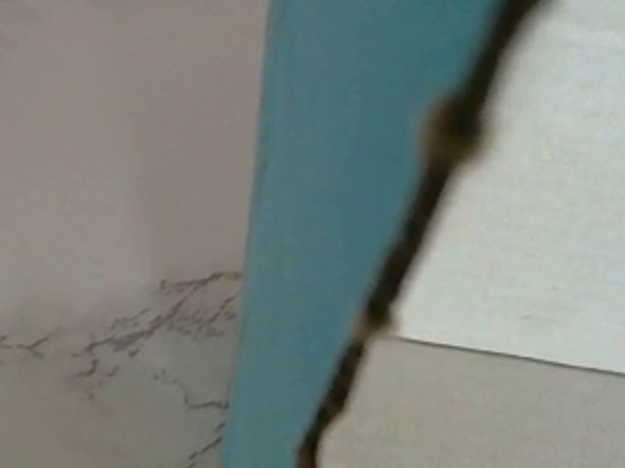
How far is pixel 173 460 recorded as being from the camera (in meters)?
0.118

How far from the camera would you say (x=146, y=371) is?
4.92 inches

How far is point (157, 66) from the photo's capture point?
0.160m

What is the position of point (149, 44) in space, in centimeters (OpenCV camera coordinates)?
(-3.2, -3.6, 16.3)

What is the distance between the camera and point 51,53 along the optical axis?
0.516 ft

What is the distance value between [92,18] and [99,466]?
90 millimetres

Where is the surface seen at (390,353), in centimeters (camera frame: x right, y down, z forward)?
(1.2, 1.8, 12.9)

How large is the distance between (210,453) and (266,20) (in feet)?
0.291

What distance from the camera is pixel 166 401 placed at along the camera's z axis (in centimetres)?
12.3

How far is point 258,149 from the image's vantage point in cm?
14.3

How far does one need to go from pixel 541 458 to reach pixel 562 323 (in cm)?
2.1

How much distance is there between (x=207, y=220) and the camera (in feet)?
0.467

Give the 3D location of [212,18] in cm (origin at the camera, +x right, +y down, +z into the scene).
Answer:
(-2.0, -4.3, 17.0)

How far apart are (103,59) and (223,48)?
23mm

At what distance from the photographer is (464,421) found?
0.130m

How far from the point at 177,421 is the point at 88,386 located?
0.046 ft

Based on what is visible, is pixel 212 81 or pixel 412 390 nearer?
pixel 412 390

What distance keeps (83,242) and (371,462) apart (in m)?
0.057

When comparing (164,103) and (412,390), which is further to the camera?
(164,103)

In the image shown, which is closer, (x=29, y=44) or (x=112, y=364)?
(x=112, y=364)

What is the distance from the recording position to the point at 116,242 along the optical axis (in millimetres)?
137
